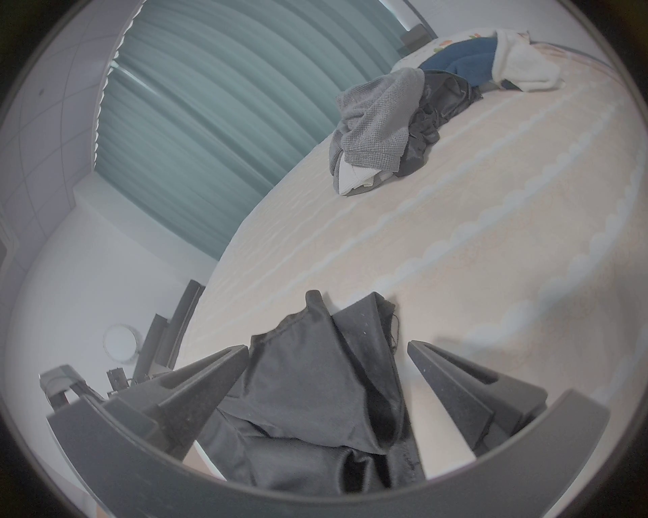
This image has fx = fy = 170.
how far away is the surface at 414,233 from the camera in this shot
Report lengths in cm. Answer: The depth is 16.3cm.
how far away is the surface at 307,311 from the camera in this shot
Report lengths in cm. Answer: The depth is 20.7cm.
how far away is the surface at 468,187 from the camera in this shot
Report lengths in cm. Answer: The depth is 13.7cm.
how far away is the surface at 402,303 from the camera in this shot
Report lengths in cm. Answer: The depth is 13.6cm.
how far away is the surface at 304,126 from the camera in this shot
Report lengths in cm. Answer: The depth is 116.7cm.
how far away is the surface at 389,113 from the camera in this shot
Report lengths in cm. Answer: The depth is 18.1cm.
